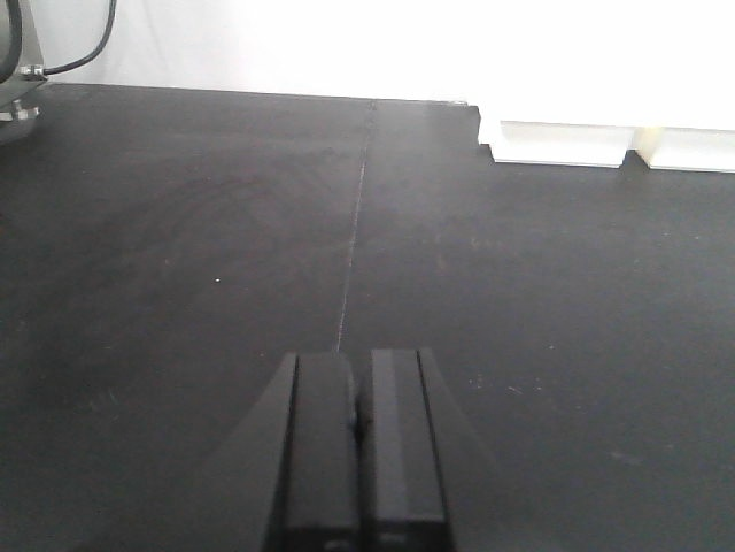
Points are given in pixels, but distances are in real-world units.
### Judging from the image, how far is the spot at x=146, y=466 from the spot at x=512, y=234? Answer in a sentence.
It comes to 32.4 cm.

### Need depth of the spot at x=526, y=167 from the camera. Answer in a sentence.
I'd say 58.5 cm.

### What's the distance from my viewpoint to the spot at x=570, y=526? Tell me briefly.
25.5 cm or so.

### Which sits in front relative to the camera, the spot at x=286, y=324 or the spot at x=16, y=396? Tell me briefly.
The spot at x=16, y=396.

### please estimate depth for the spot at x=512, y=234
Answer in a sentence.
I'd estimate 47.0 cm.

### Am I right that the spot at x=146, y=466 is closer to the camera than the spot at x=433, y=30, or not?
Yes

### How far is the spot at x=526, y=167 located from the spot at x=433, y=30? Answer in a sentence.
It's about 25.8 cm.

